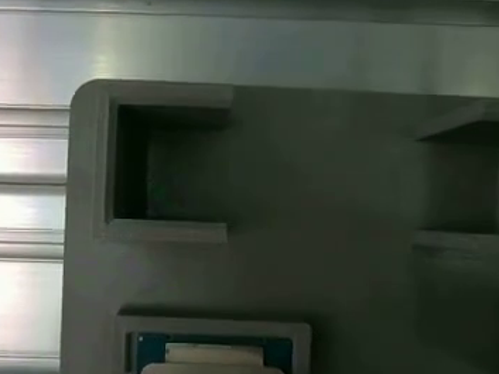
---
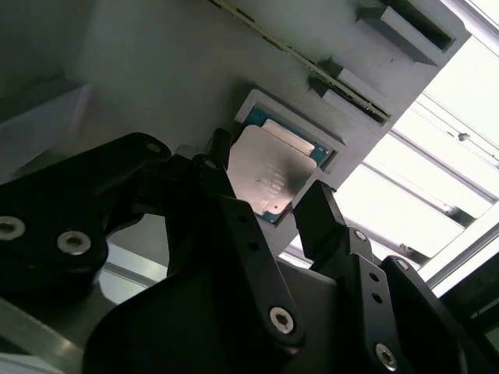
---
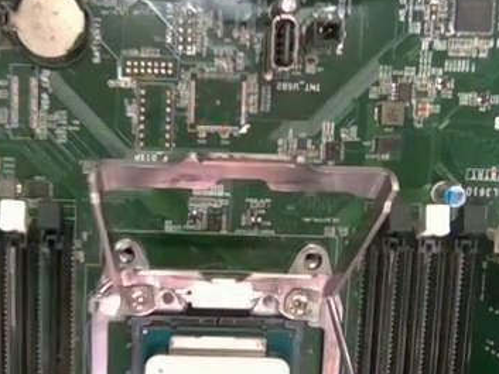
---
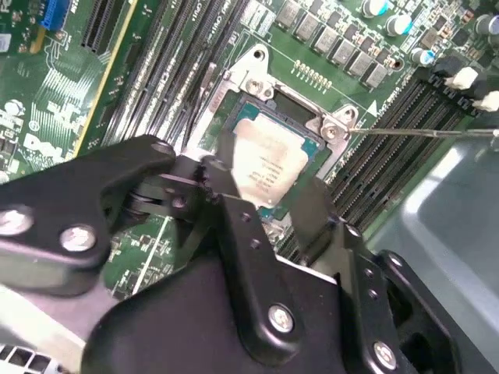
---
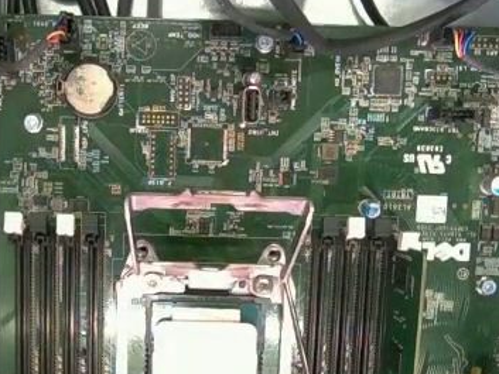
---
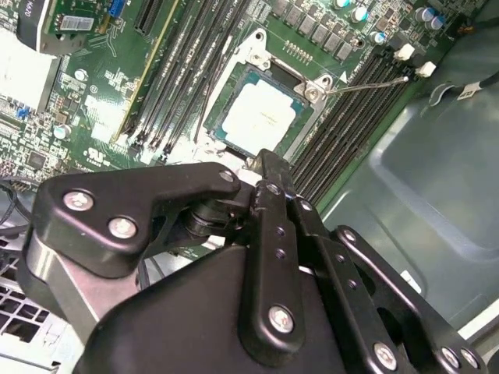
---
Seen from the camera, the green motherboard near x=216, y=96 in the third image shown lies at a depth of 168 mm.
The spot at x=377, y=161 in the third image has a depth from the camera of 175 mm.
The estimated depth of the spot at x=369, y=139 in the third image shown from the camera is 174 mm.
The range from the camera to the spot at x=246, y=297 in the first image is 172 mm.
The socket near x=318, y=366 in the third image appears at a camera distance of 174 mm.
